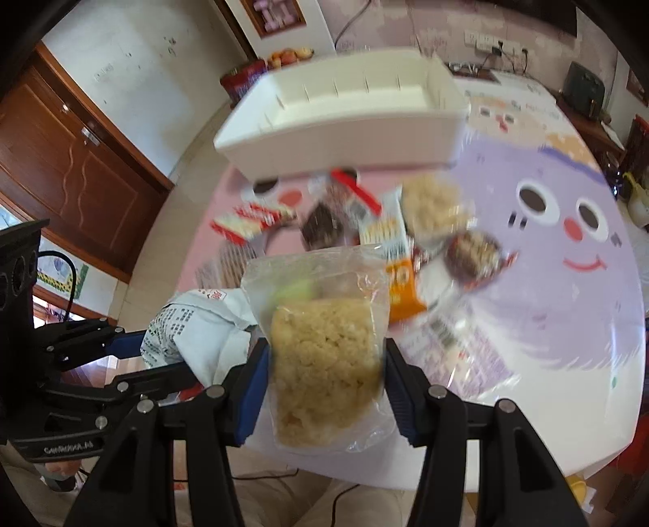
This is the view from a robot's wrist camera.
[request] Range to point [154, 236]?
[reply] 60.8 in
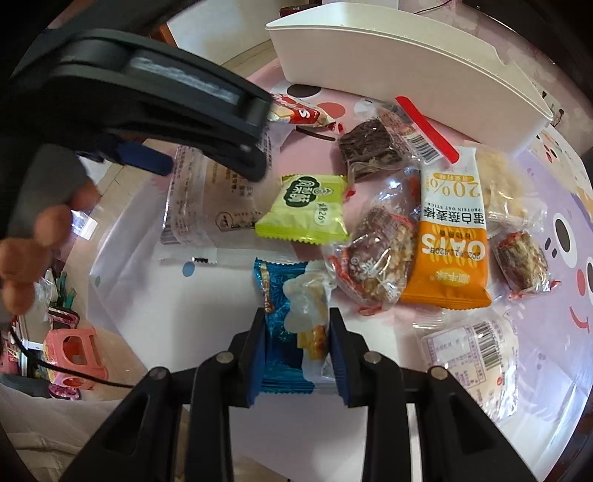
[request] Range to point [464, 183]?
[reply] 4.0 in
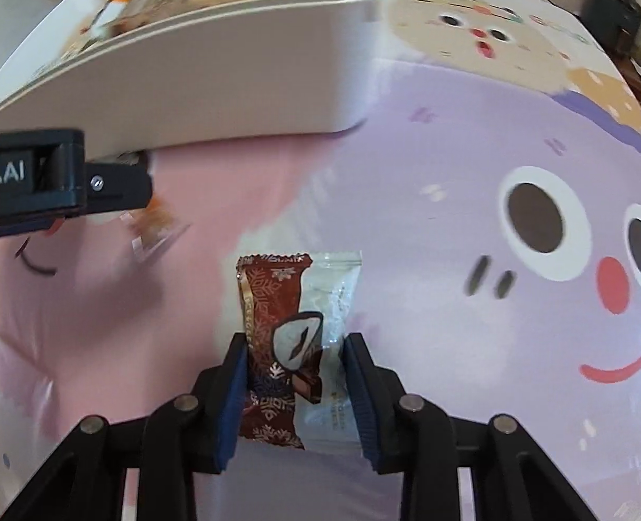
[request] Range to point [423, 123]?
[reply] 6.5 in
